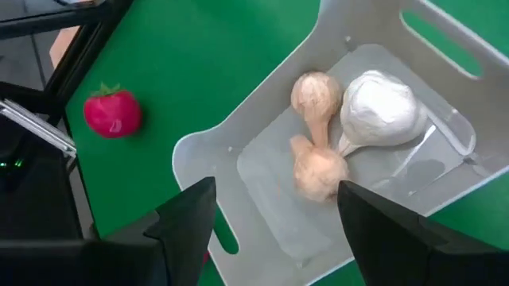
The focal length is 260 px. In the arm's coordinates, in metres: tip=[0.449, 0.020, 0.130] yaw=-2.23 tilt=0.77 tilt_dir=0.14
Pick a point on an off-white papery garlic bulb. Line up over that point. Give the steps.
Off-white papery garlic bulb: pixel (320, 168)
Spot straight below the gripper: (355, 186)
Offset right in the picture ≈ -0.015 m
Offset up in the picture ≈ 0.013 m
Picture right, in the arm's axes = (cos(yaw), sin(yaw)) = (cos(-2.23), sin(-2.23)) = (-0.612, -0.790)
Picture up, in the arm's axes = (-sin(yaw), cos(yaw)) = (0.790, -0.612)
Move = offset right × picture right + offset up × picture up = -0.015 × (-0.612, -0.790) + 0.013 × (0.790, -0.612) = (0.019, 0.004) m
New position = tip + move = (0.449, 0.020) + (0.019, 0.004) = (0.468, 0.024) m
Length of the move = √(0.019² + 0.004²) = 0.019 m
Already lined up (within 0.02 m)? 0.019 < 0.02, so yes
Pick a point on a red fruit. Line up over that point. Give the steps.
Red fruit: pixel (112, 110)
Spot straight below the gripper: (355, 186)
Offset right in the picture ≈ -0.271 m
Offset up in the picture ≈ 0.091 m
Picture right, in the arm's axes = (cos(yaw), sin(yaw)) = (cos(-2.23), sin(-2.23)) = (-0.612, -0.790)
Picture up, in the arm's axes = (-sin(yaw), cos(yaw)) = (0.790, -0.612)
Move = offset right × picture right + offset up × picture up = -0.271 × (-0.612, -0.790) + 0.091 × (0.790, -0.612) = (0.238, 0.158) m
New position = tip + move = (0.449, 0.020) + (0.238, 0.158) = (0.687, 0.178) m
Length of the move = √(0.238² + 0.158²) = 0.286 m
Already lined up (within 0.02 m)? 0.286 ≥ 0.02, so no
